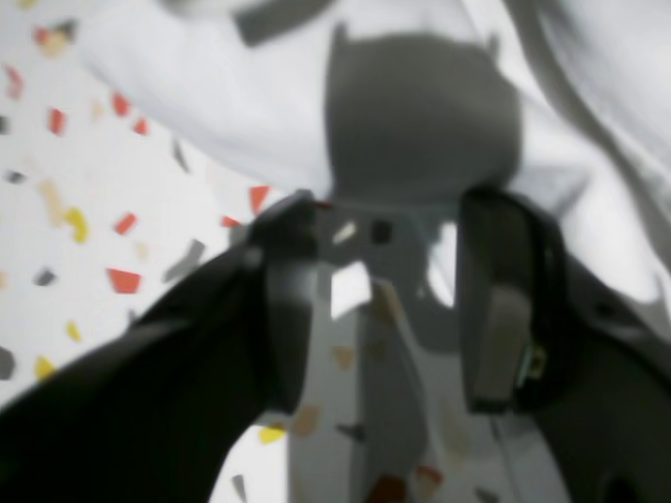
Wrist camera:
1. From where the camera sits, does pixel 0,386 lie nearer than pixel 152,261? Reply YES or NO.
NO
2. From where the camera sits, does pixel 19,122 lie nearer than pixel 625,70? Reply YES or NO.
NO
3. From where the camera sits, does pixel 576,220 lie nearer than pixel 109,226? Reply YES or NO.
YES
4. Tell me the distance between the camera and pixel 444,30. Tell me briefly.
Close to 5.0 inches.
